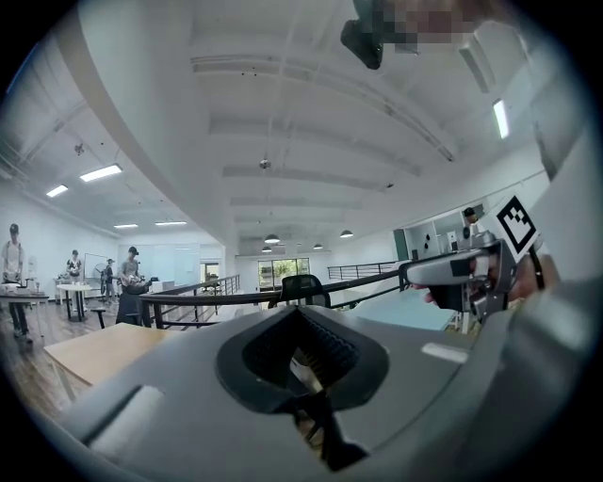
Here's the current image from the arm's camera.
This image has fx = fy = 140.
> Tell which is farther away: pixel (x=366, y=165) or pixel (x=292, y=265). Tell me briefly.
Comparing pixel (x=366, y=165) with pixel (x=292, y=265), the object at greater depth is pixel (x=292, y=265).
> Tell which is farther away: pixel (x=336, y=138) or pixel (x=310, y=216). Tell me briefly.
Comparing pixel (x=336, y=138) with pixel (x=310, y=216), the object at greater depth is pixel (x=310, y=216).
> Tell which is farther away: pixel (x=394, y=194) or pixel (x=377, y=207). Tell me briefly.
Comparing pixel (x=394, y=194) with pixel (x=377, y=207), the object at greater depth is pixel (x=377, y=207).
> From the camera's point of view, is pixel (x=179, y=197) more than 10 ft away? Yes or no?
no
> How far do you reckon pixel (x=377, y=207) is from pixel (x=292, y=265) (feet)? Tell me briefly.
The real-world distance between pixel (x=377, y=207) and pixel (x=292, y=265) is approximately 17.3 ft.
> So how far is pixel (x=394, y=194) from pixel (x=179, y=197) (feet)? Tell me briefly.
Measured in 3D, the distance from pixel (x=394, y=194) to pixel (x=179, y=197) is 23.1 ft.
